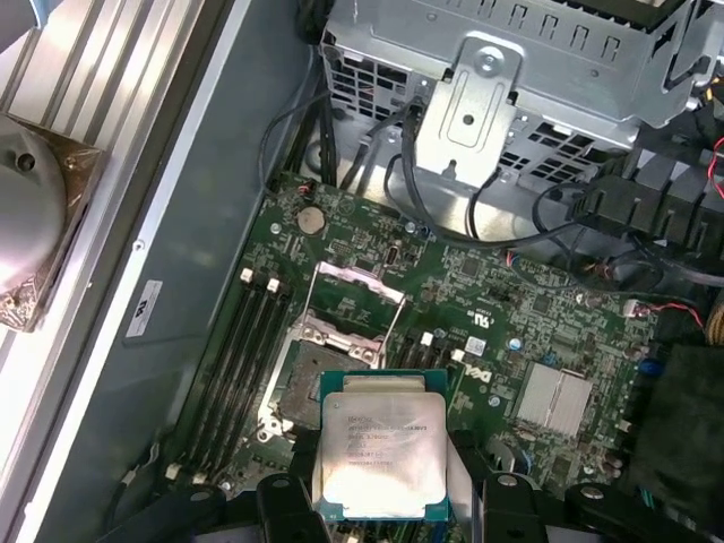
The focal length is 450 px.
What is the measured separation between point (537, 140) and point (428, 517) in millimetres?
235

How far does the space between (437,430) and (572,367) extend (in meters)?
0.213

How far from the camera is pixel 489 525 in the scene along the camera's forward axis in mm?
93

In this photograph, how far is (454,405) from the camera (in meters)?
0.326

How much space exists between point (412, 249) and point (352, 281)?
1.98 inches

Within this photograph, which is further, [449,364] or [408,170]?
[449,364]

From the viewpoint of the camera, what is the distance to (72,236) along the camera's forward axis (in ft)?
1.186

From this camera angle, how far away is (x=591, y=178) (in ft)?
1.011

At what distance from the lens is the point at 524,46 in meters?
0.259

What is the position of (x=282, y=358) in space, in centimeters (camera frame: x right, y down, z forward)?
(-5.6, 5.9, 32.7)

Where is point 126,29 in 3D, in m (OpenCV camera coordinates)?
(-0.198, -0.209, 0.376)

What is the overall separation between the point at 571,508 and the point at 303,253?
25.8 centimetres

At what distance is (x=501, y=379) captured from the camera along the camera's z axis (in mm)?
326

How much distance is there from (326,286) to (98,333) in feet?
0.562

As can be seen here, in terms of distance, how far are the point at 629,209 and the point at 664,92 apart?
64 millimetres

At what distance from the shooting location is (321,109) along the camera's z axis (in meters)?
0.347

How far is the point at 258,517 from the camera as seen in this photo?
102 millimetres

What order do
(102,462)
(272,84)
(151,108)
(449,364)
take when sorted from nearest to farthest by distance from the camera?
(102,462) → (272,84) → (449,364) → (151,108)

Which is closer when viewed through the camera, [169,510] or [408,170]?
[169,510]

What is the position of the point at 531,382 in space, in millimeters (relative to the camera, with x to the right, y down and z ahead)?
(121, 75, 316)

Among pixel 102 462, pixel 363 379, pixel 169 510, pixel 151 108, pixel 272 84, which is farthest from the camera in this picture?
pixel 151 108

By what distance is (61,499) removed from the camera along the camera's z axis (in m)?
0.215

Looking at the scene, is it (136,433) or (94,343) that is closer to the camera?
(94,343)
